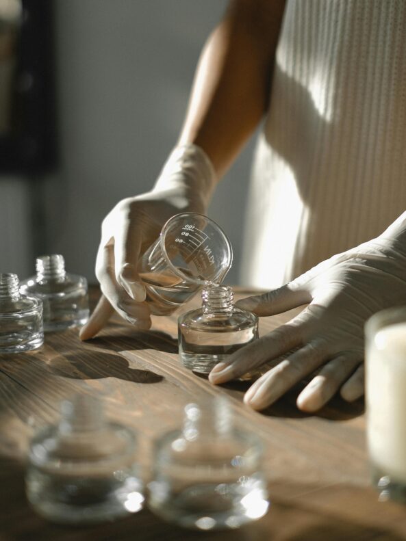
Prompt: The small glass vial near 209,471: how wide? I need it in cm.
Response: About 6.3 centimetres

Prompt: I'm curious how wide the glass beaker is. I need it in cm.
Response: About 5.7 centimetres

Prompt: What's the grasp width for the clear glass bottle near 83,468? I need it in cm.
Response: About 6.5 centimetres

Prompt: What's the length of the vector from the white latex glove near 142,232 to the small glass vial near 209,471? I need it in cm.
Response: About 35.7 centimetres

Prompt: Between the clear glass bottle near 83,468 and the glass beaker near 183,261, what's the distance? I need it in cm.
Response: About 28.9 centimetres

